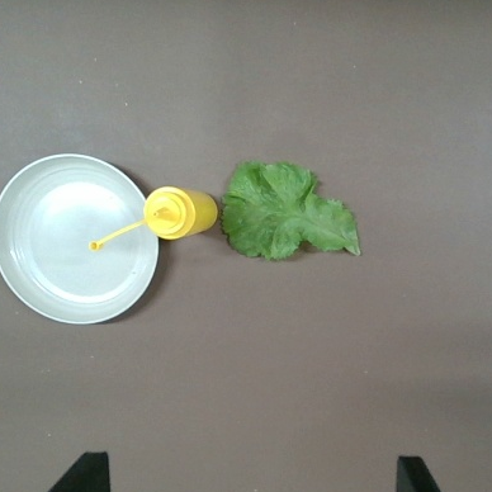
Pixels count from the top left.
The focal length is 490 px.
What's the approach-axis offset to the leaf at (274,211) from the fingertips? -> Around 0.422 meters to go.
